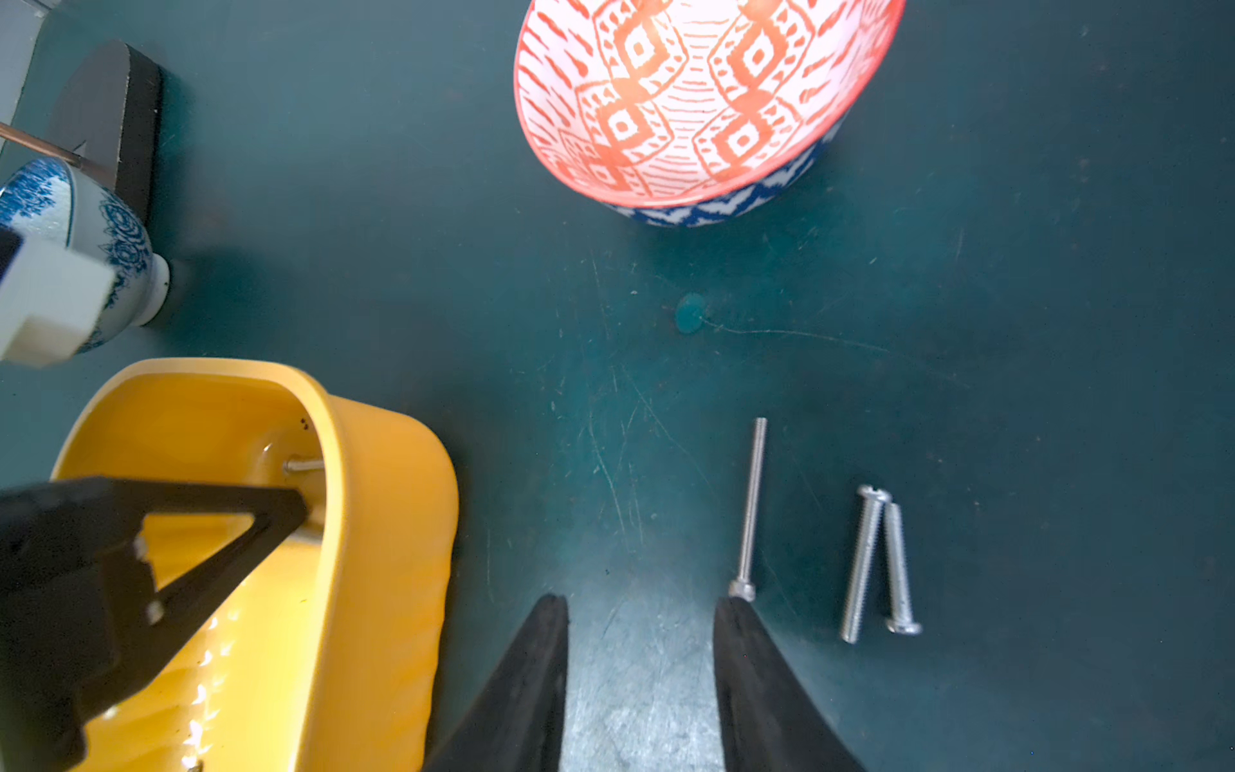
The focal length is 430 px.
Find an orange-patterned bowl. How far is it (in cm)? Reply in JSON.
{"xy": [684, 103], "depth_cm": 17.9}
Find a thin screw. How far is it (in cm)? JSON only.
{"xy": [877, 496], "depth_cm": 13.5}
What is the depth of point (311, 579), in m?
0.206
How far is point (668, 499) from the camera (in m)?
0.159
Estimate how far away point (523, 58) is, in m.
0.149
